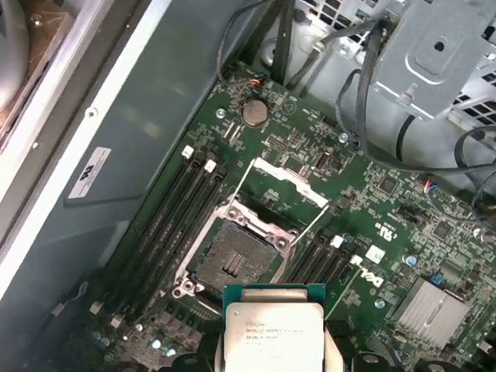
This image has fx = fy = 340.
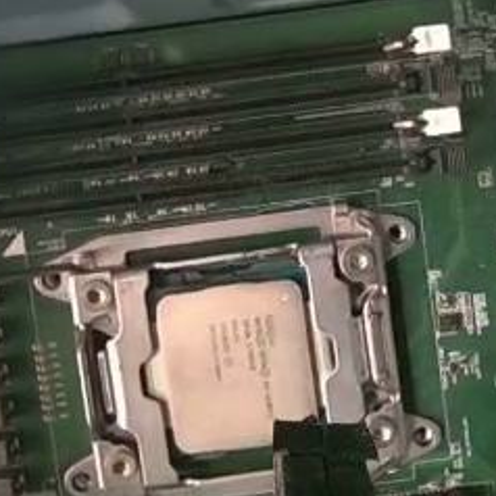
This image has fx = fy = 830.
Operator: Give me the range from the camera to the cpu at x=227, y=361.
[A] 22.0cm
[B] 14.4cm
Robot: A
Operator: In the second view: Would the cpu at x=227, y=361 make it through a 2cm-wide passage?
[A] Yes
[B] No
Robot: B
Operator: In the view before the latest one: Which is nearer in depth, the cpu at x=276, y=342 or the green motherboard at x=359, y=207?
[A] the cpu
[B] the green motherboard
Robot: A
